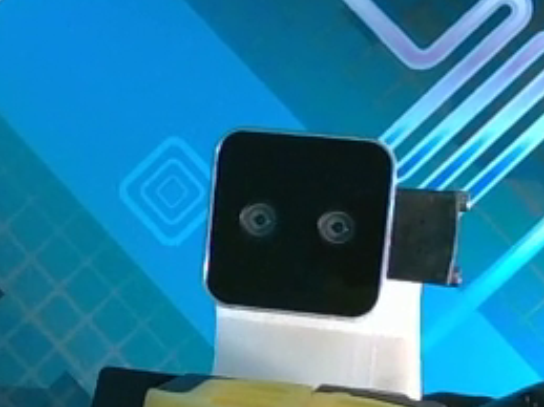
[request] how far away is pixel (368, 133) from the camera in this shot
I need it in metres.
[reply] Approx. 0.708 metres
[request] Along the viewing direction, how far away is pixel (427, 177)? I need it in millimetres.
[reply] Approx. 700 millimetres
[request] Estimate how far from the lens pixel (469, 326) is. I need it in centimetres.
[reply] Approx. 68.7 centimetres
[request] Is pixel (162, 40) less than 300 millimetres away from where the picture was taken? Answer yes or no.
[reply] No
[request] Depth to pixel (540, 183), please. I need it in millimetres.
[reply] Approx. 692 millimetres
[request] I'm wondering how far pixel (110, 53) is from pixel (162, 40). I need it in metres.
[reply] Approx. 0.048 metres
